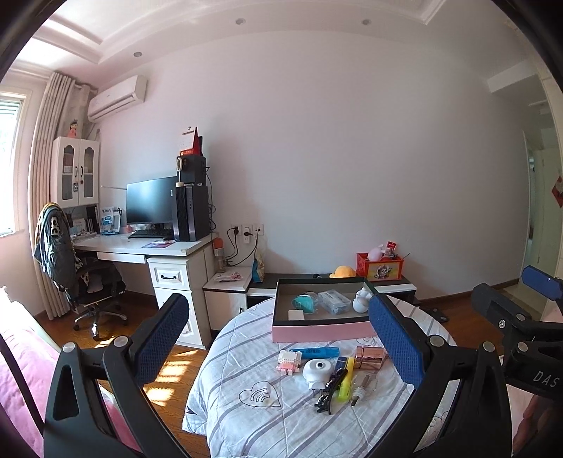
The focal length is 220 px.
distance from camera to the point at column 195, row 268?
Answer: roughly 50.7in
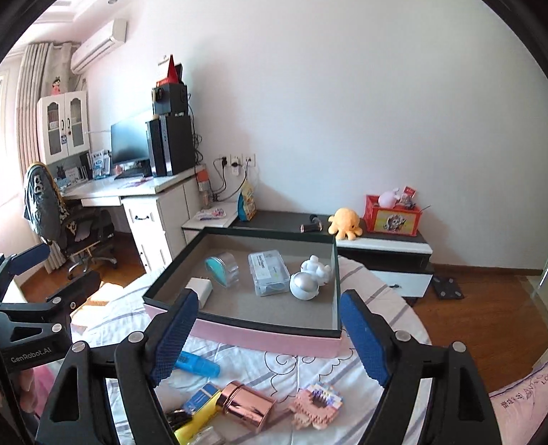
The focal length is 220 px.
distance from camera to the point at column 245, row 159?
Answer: roughly 56.0in
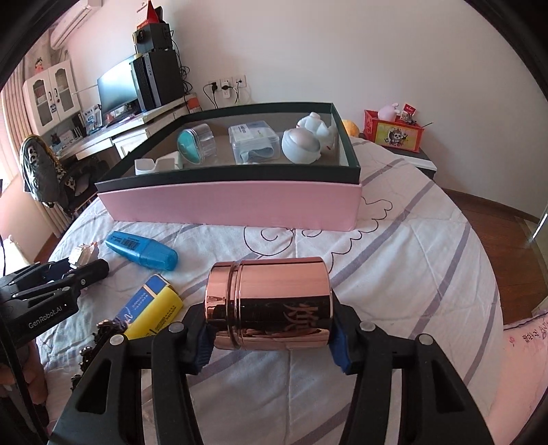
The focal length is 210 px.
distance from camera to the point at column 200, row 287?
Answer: roughly 5.8in
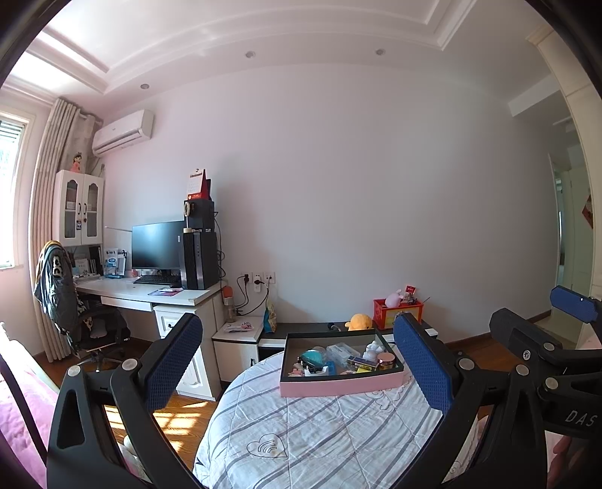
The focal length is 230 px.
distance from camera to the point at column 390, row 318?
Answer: roughly 57.0in
